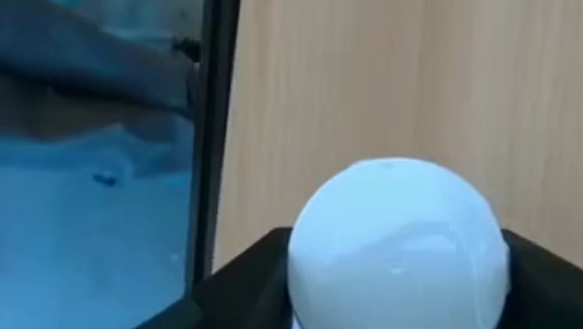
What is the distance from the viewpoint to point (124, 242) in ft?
4.47

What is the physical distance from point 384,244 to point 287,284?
0.02m

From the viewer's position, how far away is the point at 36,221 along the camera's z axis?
149.3 centimetres

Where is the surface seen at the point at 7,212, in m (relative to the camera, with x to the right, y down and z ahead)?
(-0.787, 0.133, 1.538)

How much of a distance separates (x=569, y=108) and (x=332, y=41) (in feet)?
0.33

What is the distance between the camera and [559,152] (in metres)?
0.18

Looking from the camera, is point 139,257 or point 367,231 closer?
point 367,231

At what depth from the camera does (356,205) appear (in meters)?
0.09

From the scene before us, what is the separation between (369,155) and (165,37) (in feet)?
4.06

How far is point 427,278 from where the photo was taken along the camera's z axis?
0.274ft

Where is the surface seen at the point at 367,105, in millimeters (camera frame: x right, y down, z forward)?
(33, -25, 218)

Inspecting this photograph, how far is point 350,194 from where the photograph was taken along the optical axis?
0.299 ft

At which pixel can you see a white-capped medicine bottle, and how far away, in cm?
(396, 271), 8.5 cm

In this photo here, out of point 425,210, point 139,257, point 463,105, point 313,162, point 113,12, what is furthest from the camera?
point 113,12

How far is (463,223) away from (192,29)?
51.69 inches

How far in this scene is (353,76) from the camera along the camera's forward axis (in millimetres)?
222

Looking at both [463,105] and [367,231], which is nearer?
[367,231]

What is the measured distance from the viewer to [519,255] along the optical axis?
84 millimetres
